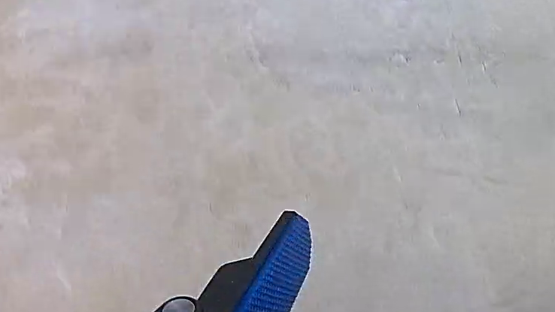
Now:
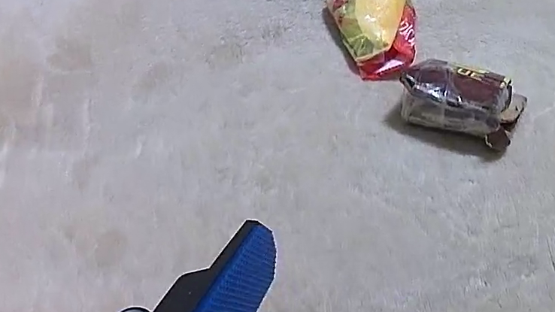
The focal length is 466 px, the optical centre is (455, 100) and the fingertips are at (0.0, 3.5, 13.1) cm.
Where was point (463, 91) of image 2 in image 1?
out of view
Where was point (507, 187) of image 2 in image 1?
[433, 6]
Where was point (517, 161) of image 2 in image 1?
out of view
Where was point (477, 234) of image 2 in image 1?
[406, 28]
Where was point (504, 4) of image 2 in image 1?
out of view
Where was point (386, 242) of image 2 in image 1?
[339, 21]
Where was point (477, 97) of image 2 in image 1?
out of view
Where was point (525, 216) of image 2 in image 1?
[443, 26]
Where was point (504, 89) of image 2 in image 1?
out of view
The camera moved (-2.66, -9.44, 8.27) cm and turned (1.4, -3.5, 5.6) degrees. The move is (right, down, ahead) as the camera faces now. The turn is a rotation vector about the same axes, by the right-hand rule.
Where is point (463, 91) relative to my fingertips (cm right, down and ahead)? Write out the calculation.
Match in image 1: out of view, so can't triangulate
Depth ~ 22.5 cm
Right of the camera = (x - centre x) * depth / focal length = (463 - 455) * 22.5 / 466 = 0.4 cm
Down from the camera = (y - centre y) * depth / focal length = (91 - 100) * 22.5 / 466 = -0.4 cm
Offset = (right, down, depth) - fingertips = (0.4, -0.4, 22.5) - (0.0, 3.5, 13.1) = (0.4, -3.9, 9.4) cm
If I closed now, would that point be between the fingertips? no
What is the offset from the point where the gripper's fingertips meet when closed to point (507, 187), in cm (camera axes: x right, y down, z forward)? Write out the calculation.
Match in image 1: (433, 6)
Lens distortion: small
With the camera's turn undone = (433, 6) rotated by (-1.4, 3.5, -5.6) degrees = (453, 19)
Parallax in y = 19 - 187 = -168 px
Pixels from centre = 19 - 100 = -81 px
Depth = (focal length * move down - pixels from centre * move ahead) / parallax = (466 * (-9.44) - (-81) * 8.27) / (-168) = (-4399.04 - (-669.87)) / (-168) = -3729.17 / (-168) = 22.2 cm
Right of the camera = (x - centre x) * depth / focal length = (507 - 455) * 22.2 / 466 = 2.5 cm
Down from the camera = (y - centre y) * depth / focal length = (187 - 100) * 22.2 / 466 = 4.1 cm
Offset = (right, down, depth) - fingertips = (2.5, 4.1, 22.2) - (0.0, 3.5, 13.1) = (2.5, 0.6, 9.1) cm
If I closed now, would that point be between the fingertips? no
